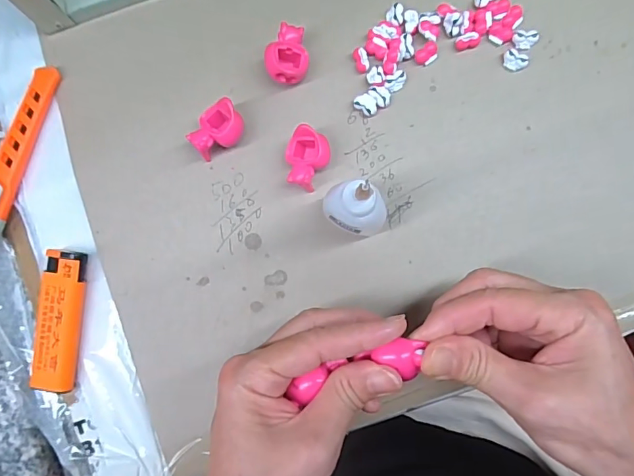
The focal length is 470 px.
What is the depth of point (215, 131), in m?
0.27
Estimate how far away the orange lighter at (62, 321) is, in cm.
26.8
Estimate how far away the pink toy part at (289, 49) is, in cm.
27.7
